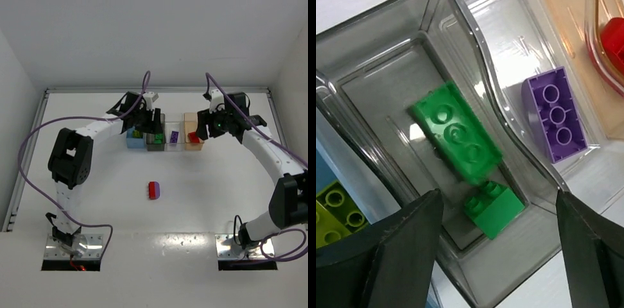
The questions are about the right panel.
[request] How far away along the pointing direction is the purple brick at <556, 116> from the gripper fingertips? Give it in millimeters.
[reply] Something like 87 mm.
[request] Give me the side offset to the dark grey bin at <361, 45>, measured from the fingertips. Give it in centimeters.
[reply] Roughly 7.8 cm left.
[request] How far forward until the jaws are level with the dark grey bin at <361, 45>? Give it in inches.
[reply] 3.1 in or so.
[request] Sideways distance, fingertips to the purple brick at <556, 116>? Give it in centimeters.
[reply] 4.0 cm right, approximately.
